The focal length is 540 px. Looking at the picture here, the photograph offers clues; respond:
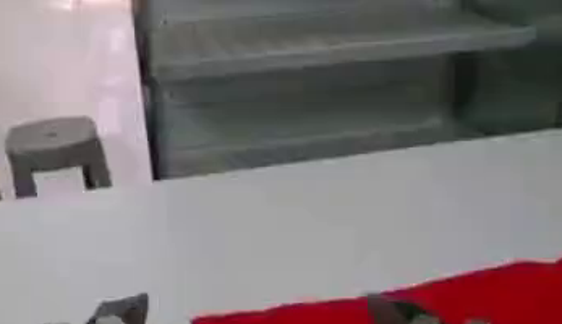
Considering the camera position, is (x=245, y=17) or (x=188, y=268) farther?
(x=245, y=17)

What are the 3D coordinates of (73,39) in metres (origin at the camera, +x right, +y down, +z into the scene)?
(-0.634, -0.374, 1.582)

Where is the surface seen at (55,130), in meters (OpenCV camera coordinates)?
(-0.644, -0.091, 1.472)

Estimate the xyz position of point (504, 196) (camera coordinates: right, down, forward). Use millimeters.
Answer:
(175, 28, 441)

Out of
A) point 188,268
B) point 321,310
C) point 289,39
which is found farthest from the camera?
point 289,39

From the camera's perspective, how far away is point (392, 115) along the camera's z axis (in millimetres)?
1665

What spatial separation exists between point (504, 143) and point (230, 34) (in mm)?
914

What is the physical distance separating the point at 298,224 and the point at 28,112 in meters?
1.495

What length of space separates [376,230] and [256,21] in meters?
1.138

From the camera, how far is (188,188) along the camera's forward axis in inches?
18.08

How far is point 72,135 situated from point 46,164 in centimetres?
11.8

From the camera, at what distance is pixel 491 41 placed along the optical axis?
4.244 ft

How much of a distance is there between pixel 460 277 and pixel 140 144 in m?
1.516

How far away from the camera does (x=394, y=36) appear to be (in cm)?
127.7

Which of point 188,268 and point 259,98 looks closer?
point 188,268

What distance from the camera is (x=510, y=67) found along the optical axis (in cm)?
150.7

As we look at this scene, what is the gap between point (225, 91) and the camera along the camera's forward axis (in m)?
1.516

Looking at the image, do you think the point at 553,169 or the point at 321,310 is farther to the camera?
the point at 553,169

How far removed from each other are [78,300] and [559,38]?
50.12 inches

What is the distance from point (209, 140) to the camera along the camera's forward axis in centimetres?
156.3

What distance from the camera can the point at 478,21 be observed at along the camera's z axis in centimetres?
139.9

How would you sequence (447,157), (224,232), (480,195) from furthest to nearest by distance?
(447,157), (480,195), (224,232)

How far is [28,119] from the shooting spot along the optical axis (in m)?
1.641
